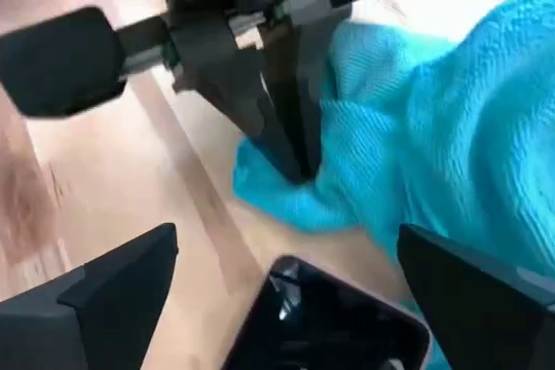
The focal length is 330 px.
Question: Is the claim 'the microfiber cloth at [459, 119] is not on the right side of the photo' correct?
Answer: No.

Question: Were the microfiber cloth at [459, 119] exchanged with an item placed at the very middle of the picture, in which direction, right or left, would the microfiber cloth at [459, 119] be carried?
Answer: Left.

